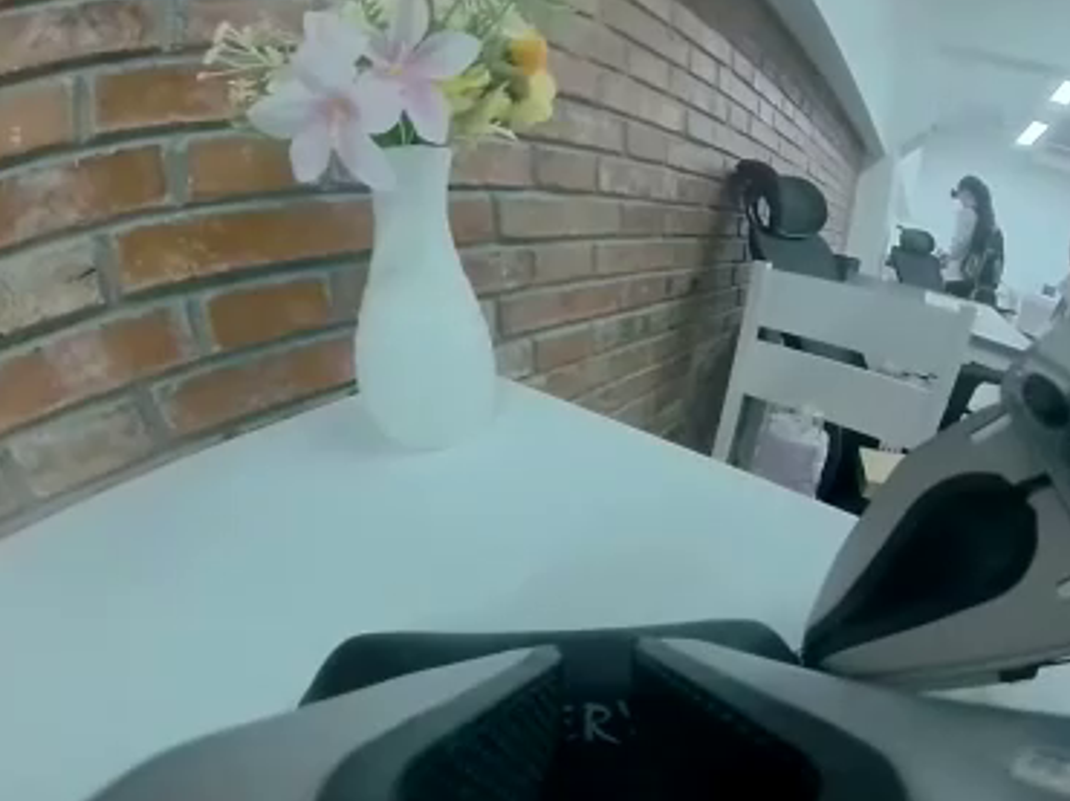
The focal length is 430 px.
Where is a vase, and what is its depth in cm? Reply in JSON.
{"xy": [426, 345], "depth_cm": 27.7}
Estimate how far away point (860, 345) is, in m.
0.633
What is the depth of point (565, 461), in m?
0.307
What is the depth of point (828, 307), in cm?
65.0
